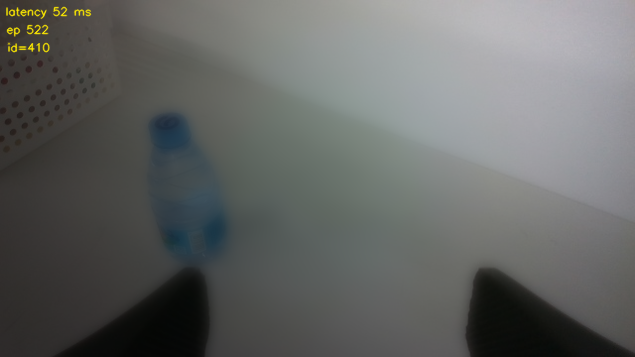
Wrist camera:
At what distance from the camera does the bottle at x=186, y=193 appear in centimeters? 39.6
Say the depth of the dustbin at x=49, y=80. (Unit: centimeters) 54.8
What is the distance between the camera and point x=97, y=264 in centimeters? 47.4
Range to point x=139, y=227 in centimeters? 51.3
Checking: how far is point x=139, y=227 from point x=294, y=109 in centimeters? 29.8
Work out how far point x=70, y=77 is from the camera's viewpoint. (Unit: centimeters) 57.7
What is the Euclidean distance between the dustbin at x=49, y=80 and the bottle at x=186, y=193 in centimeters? 29.0
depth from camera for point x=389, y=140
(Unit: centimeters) 64.8
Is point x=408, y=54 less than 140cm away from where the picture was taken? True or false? true
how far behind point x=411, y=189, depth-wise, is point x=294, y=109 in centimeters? 12.2
